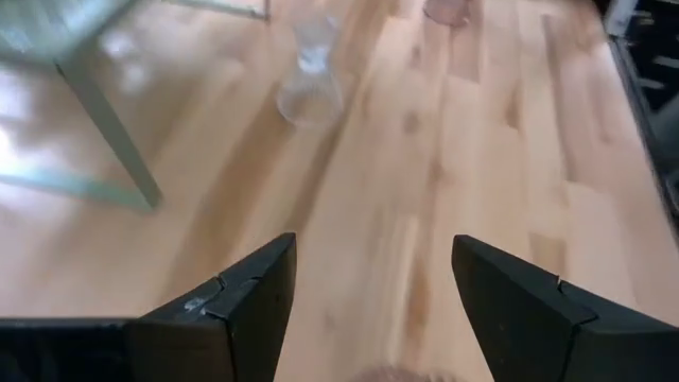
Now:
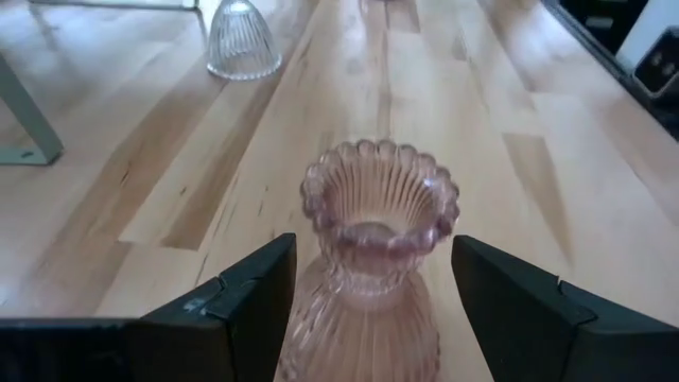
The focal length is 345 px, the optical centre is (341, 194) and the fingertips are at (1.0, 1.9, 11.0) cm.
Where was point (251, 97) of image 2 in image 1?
[315, 150]
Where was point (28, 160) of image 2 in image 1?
[134, 203]
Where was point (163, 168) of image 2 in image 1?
[242, 226]
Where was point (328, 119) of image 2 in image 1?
[381, 190]
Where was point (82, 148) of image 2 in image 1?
[176, 193]
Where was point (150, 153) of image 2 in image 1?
[230, 207]
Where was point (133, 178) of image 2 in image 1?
[218, 232]
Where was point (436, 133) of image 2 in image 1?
[472, 220]
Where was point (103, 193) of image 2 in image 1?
[196, 247]
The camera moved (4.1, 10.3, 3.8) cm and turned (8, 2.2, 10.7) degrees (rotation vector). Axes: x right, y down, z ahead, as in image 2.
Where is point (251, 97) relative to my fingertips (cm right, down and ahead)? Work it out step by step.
In image 1: (315, 150)
Lens distortion: small
Corrected for the turn = (315, 150) rotated by (-8, -2.2, -10.7) degrees = (299, 205)
Parallax in y = 205 - 97 = 108 px
Pixels from centre = 205 - 194 = 11 px
Depth = (focal length · move down - pixels from centre · move ahead) / parallax = (345 · 10.3 - 11 · 3.8) / 108 = (3553.5 - 41.8) / 108 = 3511.7 / 108 = 32.5 cm
Right of the camera = (x - centre x) · depth / focal length = (251 - 341) · 32.5 / 345 = -8.5 cm
Down from the camera = (y - centre y) · depth / focal length = (97 - 194) · 32.5 / 345 = -9.1 cm
From the fingertips = (right, down, depth) - fingertips = (-8.5, -9.1, 32.5) - (1.0, 1.9, 11.0) = (-9.5, -11.0, 21.5) cm
Is that point where the fingertips would close? no
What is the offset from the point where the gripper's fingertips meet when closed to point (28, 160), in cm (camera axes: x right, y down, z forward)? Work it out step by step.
In image 1: (134, 203)
Lens distortion: small
Corrected for the turn = (134, 203) rotated by (-8, -2.2, -10.7) degrees = (121, 294)
Parallax in y = 294 - 160 = 134 px
Pixels from centre = 294 - 194 = 100 px
Depth = (focal length · move down - pixels from centre · move ahead) / parallax = (345 · 10.3 - 100 · 3.8) / 134 = (3553.5 - 380) / 134 = 3173.5 / 134 = 23.7 cm
Right of the camera ≈ -21.9 cm
Down from the camera ≈ -2.3 cm
From the fingertips = (right, down, depth) - fingertips = (-21.9, -2.3, 23.7) - (1.0, 1.9, 11.0) = (-22.9, -4.2, 12.7) cm
Is that point where the fingertips would close? no
